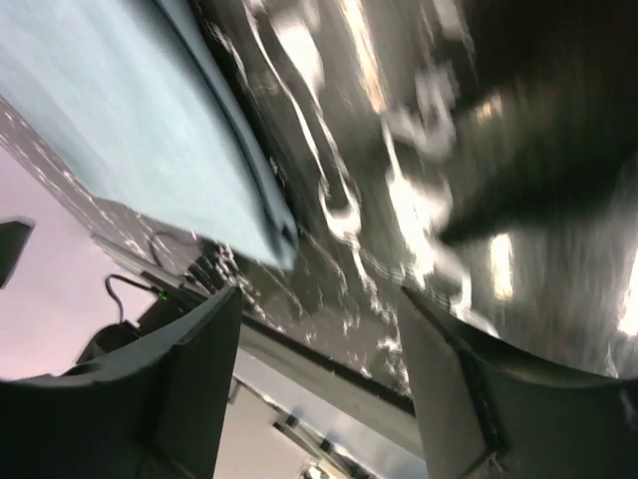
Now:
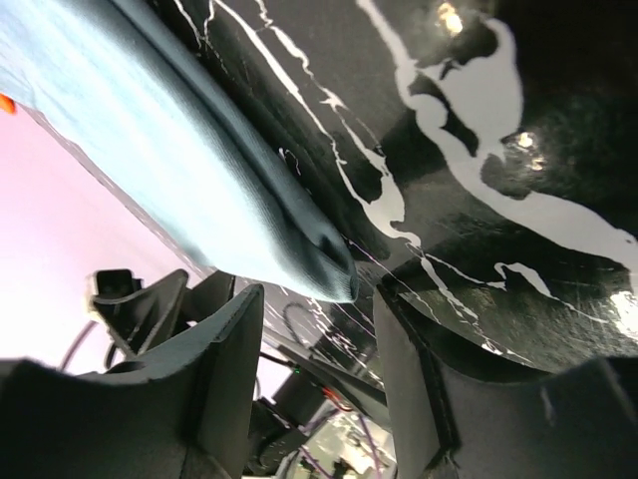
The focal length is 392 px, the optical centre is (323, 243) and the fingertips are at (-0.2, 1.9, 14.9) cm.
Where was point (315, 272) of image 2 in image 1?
[271, 247]
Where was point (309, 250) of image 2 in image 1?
[274, 234]
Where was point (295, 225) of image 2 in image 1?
[269, 216]
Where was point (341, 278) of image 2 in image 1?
[290, 253]
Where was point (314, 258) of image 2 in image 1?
[277, 239]
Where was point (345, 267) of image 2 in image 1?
[293, 246]
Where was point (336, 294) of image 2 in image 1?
[284, 263]
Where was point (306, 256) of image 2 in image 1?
[272, 238]
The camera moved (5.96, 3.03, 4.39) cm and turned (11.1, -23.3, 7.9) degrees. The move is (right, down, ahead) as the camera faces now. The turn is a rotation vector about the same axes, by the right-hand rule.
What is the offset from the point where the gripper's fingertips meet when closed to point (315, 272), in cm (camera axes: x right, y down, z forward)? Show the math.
Same point in image 1: (271, 247)
Lens distortion: small
Corrected for the turn = (271, 247) rotated by (-11.1, 23.3, -7.9) degrees = (441, 322)
Disparity in x = 441 - 315 = 126 px
Pixels from centre = 441 - 323 = 118 px
Depth = (focal length * move right - pixels from centre * move ahead) / disparity = (392 * 5.96 - 118 * 4.39) / 126 = (2336.32 - 518.02) / 126 = 1818.3 / 126 = 14.4 cm
Right of the camera = (x - centre x) * depth / focal length = (315 - 323) * 14.4 / 392 = -0.3 cm
Down from the camera = (y - centre y) * depth / focal length = (272 - 243) * 14.4 / 392 = 1.1 cm
Offset = (right, down, depth) - fingertips = (-0.3, 1.1, 14.4) - (-0.2, 1.9, 14.9) = (-0.1, -0.8, -0.5) cm
Would the fingertips close on that exact spot? yes
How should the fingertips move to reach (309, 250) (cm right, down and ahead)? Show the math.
Same point in image 1: (274, 234)
Lens distortion: small
Corrected for the turn = (274, 234) rotated by (-11.1, 23.3, -7.9) degrees = (442, 308)
Disparity in x = 442 - 309 = 133 px
Pixels from centre = 442 - 323 = 119 px
Depth = (focal length * move right - pixels from centre * move ahead) / disparity = (392 * 5.96 - 119 * 4.39) / 133 = (2336.32 - 522.41) / 133 = 1813.91 / 133 = 13.6 cm
Right of the camera = (x - centre x) * depth / focal length = (309 - 323) * 13.6 / 392 = -0.5 cm
Down from the camera = (y - centre y) * depth / focal length = (250 - 243) * 13.6 / 392 = 0.2 cm
Offset = (right, down, depth) - fingertips = (-0.5, 0.2, 13.6) - (-0.2, 1.9, 14.9) = (-0.3, -1.7, -1.3) cm
Would the fingertips close on that exact spot? no
